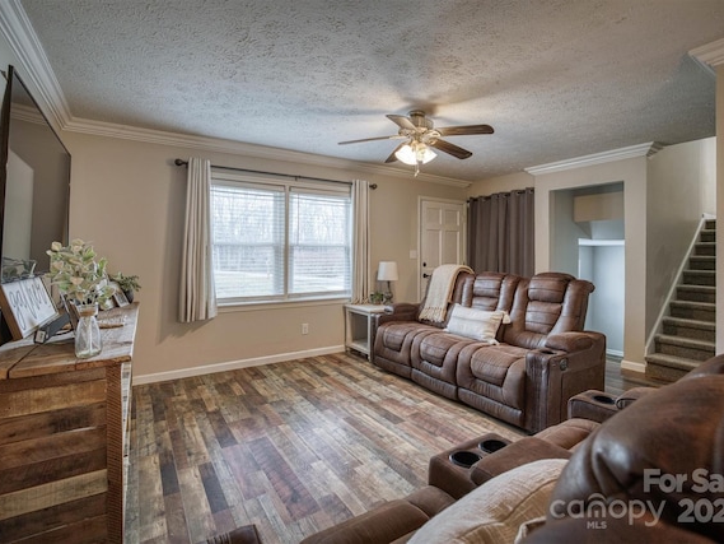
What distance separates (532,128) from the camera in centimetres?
338

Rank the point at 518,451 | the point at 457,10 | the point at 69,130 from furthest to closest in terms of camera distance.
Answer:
the point at 69,130 → the point at 457,10 → the point at 518,451

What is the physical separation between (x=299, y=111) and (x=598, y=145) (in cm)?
318

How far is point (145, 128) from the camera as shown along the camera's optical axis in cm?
347

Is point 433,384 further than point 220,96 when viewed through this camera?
Yes

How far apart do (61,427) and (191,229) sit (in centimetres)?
253

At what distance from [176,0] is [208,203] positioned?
2.18 metres

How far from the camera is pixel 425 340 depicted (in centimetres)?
344

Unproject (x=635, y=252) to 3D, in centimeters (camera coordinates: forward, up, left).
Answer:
(401, 21, -303)

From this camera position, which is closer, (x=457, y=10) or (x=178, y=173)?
(x=457, y=10)

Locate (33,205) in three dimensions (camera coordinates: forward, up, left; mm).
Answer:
(1969, 349, 1731)

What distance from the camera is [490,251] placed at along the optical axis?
5422 millimetres

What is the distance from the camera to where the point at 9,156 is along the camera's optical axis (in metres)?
1.56

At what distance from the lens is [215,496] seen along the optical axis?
196 centimetres

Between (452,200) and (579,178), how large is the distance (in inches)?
69.8

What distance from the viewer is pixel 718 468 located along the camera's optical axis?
344mm

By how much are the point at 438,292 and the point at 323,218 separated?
1675mm

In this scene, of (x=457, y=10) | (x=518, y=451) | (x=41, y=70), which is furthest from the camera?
(x=41, y=70)

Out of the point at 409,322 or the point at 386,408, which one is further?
the point at 409,322

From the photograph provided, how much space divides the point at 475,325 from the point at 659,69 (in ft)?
7.39

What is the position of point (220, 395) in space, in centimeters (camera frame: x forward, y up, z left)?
(331, -111, 126)

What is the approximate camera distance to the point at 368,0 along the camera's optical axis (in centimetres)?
171

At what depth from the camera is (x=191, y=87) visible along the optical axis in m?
2.64
